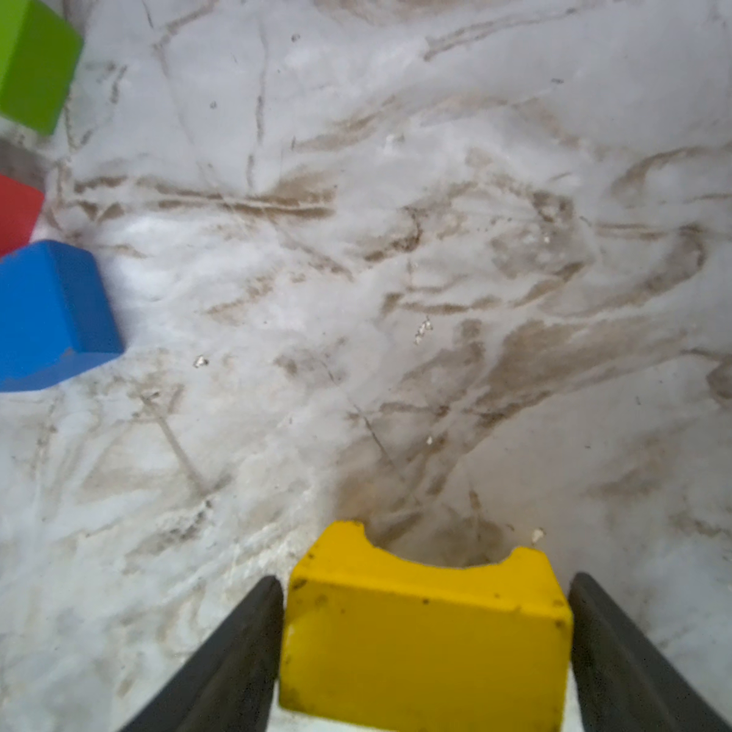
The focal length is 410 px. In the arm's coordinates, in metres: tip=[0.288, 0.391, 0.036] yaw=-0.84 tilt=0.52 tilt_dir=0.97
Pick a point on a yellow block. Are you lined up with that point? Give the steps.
Yellow block: pixel (416, 646)
Spot straight below the gripper: (421, 596)
Gap right in the picture: about 0.001 m
Gap up in the picture: about -0.002 m
Picture right, in the arm's axes = (cos(yaw), sin(yaw)) = (cos(-0.84), sin(-0.84)) = (0.667, -0.745)
Picture up, in the arm's axes = (-sin(yaw), cos(yaw)) = (0.745, 0.667)
Move = gap right * picture right + gap up * picture up = 0.001 * (0.667, -0.745) + (-0.002) * (0.745, 0.667) = (-0.001, -0.002) m
Target = tip + move = (0.288, 0.391) + (-0.001, -0.002) = (0.287, 0.389) m
Length of the move = sqrt((-0.001)^2 + (-0.002)^2) = 0.002 m
Lined up (within 0.02 m)? 0.002 < 0.02, so yes
